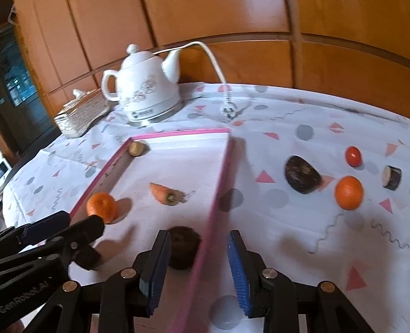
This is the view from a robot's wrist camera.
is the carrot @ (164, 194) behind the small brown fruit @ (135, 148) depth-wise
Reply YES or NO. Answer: NO
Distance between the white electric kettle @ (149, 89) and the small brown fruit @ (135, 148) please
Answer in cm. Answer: 16.0 cm
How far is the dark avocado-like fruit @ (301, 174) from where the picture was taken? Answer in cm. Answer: 21.7 cm
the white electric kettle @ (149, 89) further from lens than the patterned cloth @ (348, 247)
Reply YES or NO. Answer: YES
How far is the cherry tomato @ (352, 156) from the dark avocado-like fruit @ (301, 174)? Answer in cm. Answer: 10.9 cm
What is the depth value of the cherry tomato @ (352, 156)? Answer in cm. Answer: 23.6 cm
